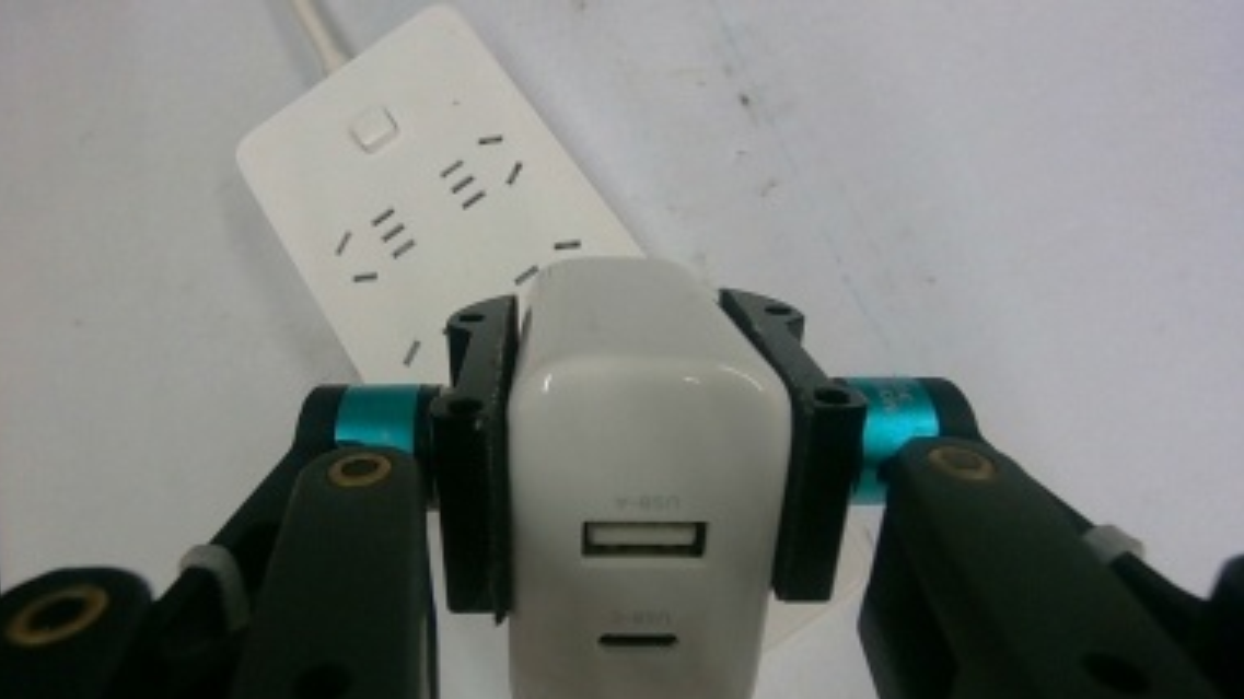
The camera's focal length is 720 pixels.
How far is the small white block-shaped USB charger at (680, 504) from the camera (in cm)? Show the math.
Actual size ≈ 3.2 cm
Edge pixels: (513, 496), (779, 509)
Apparent size = √((779 - 513)² + (509 - 496)²) = 266 px
Depth = focal length · actual size / apparent size = 720 · 3.2 / 266 = 8.7 cm
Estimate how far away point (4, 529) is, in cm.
24.8
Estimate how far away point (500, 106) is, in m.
0.215
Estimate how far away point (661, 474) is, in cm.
8.3
